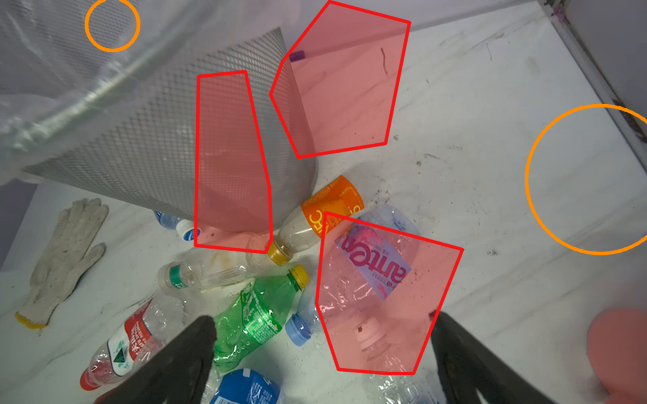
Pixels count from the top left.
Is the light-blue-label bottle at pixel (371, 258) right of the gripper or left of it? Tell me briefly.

Right, that's it.

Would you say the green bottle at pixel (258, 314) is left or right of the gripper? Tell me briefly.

Should be left.

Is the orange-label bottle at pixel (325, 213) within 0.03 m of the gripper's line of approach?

no

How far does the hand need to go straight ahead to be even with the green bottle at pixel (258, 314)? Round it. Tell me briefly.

The green bottle at pixel (258, 314) is 0.12 m ahead.

